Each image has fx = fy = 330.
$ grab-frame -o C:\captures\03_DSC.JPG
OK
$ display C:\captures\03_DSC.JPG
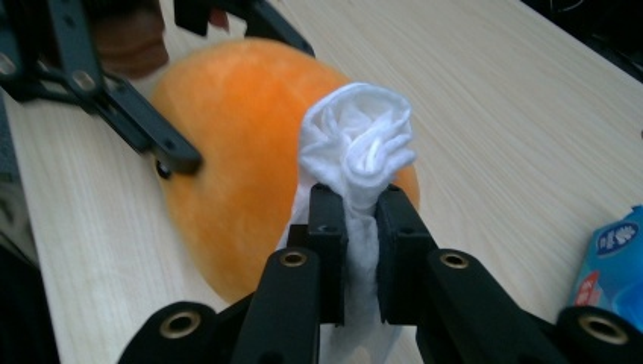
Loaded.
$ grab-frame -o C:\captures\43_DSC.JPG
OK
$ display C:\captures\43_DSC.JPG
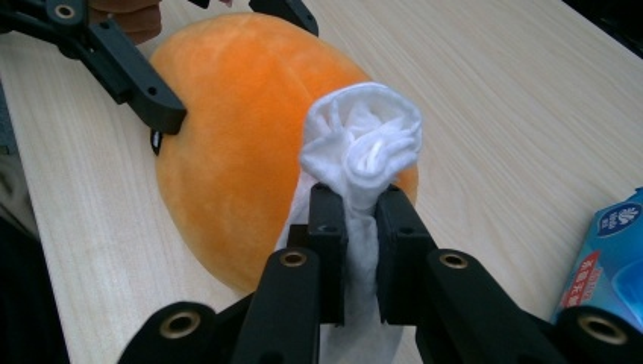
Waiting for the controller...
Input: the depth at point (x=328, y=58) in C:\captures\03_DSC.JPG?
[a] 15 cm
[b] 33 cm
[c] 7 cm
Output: b
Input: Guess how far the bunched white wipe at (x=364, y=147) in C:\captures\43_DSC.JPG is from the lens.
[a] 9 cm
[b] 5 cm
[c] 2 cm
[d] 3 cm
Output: a
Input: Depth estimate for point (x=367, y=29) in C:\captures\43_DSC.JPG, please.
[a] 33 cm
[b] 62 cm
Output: a
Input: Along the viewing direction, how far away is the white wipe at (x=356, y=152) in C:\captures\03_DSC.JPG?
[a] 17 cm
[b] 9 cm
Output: b
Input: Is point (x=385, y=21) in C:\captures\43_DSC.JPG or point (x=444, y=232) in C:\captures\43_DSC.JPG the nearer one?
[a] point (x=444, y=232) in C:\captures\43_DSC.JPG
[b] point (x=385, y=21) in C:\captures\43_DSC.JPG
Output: a
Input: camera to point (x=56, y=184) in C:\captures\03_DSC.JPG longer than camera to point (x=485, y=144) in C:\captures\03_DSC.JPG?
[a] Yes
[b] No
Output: b
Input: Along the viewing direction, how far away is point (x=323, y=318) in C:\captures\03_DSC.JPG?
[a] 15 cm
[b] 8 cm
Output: b
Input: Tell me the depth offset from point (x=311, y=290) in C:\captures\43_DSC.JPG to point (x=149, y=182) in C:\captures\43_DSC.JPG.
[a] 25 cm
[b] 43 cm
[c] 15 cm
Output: c
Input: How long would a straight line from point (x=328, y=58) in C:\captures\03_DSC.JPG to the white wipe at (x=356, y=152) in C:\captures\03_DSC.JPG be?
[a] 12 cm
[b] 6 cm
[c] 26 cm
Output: c
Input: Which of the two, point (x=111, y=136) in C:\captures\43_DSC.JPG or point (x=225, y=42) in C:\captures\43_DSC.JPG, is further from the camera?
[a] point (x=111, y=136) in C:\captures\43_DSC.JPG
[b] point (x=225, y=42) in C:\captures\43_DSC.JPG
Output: a
